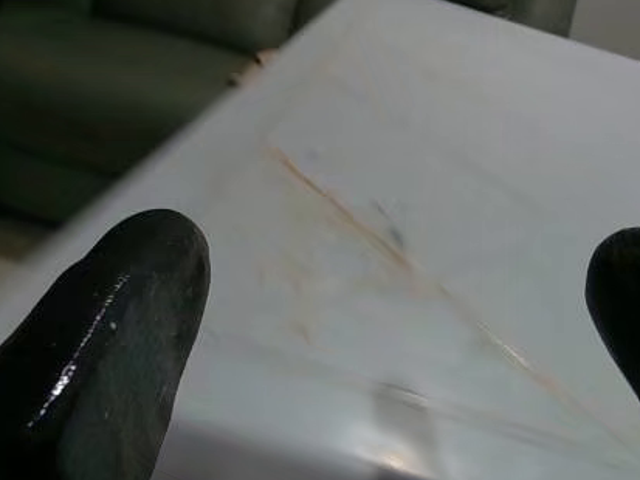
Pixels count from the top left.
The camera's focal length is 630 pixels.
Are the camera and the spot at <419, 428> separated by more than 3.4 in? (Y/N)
Y
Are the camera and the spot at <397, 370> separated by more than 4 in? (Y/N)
Y
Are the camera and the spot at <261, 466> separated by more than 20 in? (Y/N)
N
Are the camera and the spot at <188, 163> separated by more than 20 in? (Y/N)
N
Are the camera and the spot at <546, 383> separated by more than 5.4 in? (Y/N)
Y
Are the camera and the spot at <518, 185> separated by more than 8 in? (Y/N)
Y
